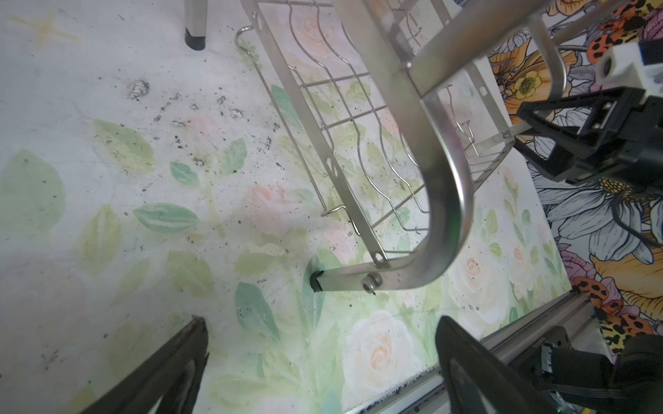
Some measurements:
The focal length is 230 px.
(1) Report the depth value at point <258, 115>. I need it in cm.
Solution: 22.1 cm.
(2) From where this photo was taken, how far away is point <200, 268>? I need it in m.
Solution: 0.163 m.
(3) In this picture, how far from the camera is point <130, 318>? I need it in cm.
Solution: 13.8 cm.
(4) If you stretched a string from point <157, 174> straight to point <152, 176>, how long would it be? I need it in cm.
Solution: 0.3 cm.
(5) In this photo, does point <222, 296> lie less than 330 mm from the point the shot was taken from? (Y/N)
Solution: Y.
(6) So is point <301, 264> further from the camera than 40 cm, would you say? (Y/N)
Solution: N.
